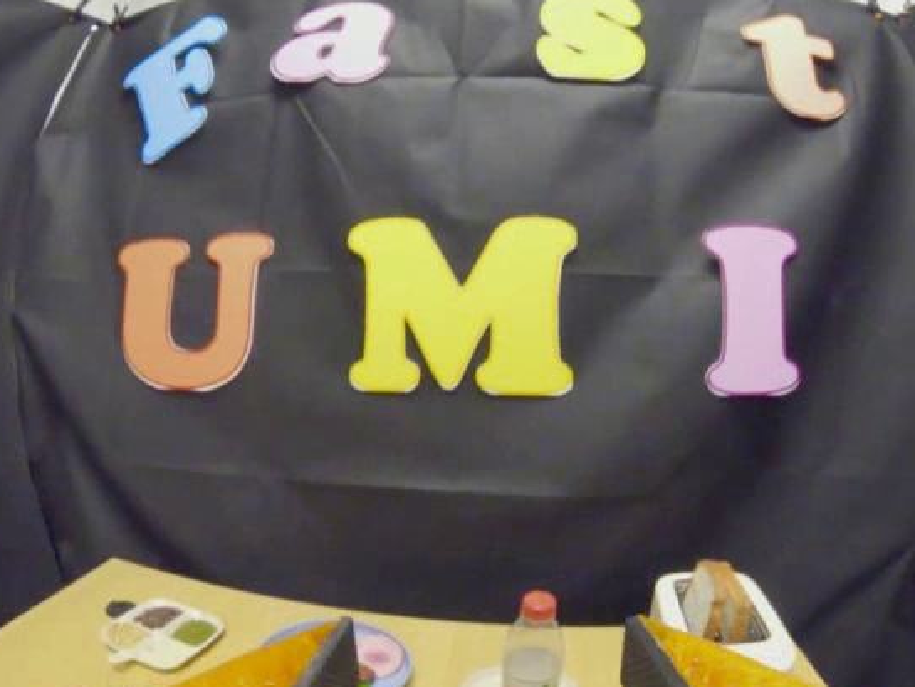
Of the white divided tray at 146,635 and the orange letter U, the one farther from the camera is the orange letter U.
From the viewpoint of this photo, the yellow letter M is 81 cm away.
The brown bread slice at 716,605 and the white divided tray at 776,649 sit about 9 cm from each other.
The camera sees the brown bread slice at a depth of 47 cm.
